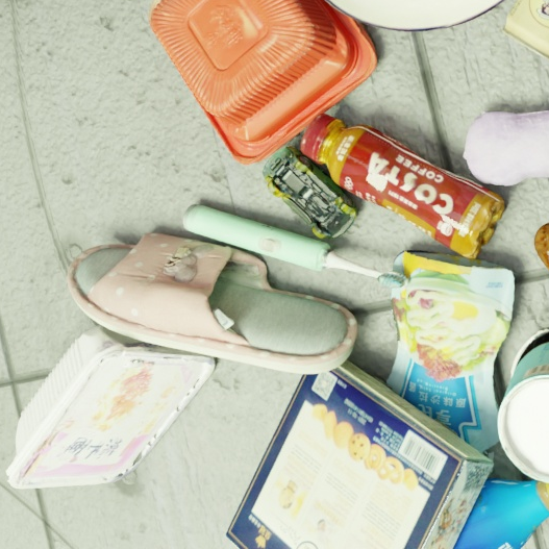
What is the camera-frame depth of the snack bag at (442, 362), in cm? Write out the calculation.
Edge pixels: (498, 265), (475, 449)
Real size across the view ~ 15.6 cm
Apparent size = sqrt((498 - 475)**2 + (449 - 265)**2) = 185 px
Focal length ~ 960 px
Distance = focal length * real size / apparent size = 960 * 15.6 / 185 = 81.0 cm
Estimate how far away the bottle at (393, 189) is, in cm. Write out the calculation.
Edge pixels: (306, 127), (493, 233)
Real size across the view ~ 17.9 cm
Apparent size = sqrt((493 - 306)**2 + (233 - 127)**2) = 215 px
Distance = focal length * real size / apparent size = 960 * 17.9 / 215 = 79.9 cm
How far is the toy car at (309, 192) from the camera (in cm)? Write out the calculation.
Edge pixels: (271, 155), (347, 230)
Real size across the view ~ 9.3 cm
Apparent size = sqrt((347 - 271)**2 + (230 - 155)**2) = 107 px
Distance = focal length * real size / apparent size = 960 * 9.3 / 107 = 83.4 cm
